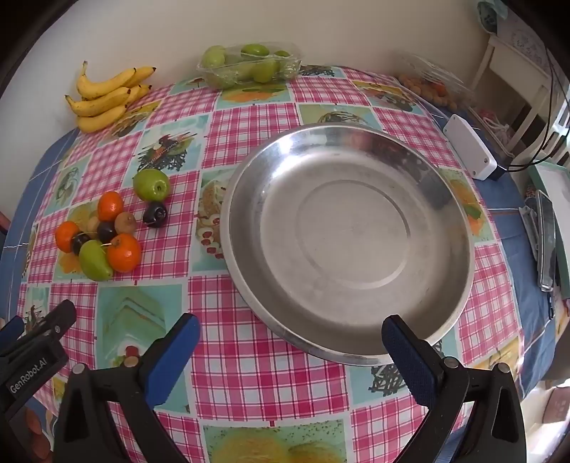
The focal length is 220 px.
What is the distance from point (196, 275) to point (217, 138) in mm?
179

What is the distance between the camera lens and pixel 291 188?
0.212 meters

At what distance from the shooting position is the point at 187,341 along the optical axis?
0.273 ft

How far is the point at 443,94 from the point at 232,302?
0.603 meters

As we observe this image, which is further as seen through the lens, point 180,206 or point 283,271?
point 180,206

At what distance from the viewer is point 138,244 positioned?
173 millimetres

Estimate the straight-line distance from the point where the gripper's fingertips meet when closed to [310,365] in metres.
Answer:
0.058

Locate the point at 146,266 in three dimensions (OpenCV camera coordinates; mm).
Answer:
(-139, 15, 180)

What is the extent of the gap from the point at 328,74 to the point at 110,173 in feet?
1.427

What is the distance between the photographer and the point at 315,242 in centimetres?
19.1

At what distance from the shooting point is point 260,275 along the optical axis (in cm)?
16.9

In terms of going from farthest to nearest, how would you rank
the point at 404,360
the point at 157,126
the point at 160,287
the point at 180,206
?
the point at 157,126, the point at 180,206, the point at 160,287, the point at 404,360

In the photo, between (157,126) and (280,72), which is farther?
(280,72)

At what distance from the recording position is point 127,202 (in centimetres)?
21.0

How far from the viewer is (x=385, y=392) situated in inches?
5.52

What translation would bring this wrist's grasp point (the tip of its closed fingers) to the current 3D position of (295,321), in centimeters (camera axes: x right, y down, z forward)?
(0.3, 1.3, 1.9)

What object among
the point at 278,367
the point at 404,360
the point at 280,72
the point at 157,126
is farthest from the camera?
the point at 280,72

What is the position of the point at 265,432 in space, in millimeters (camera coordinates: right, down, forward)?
(-18, 143, 128)

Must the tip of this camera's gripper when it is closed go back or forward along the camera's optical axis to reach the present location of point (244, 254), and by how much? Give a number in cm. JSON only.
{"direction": "forward", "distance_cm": 3.4}

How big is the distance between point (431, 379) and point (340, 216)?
6.61 inches

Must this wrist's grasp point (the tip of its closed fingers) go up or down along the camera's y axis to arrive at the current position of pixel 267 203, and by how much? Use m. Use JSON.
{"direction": "up", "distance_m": 0.081}

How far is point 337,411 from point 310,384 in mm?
33

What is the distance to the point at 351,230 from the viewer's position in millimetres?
197

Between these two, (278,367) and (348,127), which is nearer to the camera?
(278,367)

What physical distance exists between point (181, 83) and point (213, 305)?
47.3 centimetres

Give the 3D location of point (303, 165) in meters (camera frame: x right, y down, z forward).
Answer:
(0.015, -0.092, 0.221)

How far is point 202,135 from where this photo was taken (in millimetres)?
248
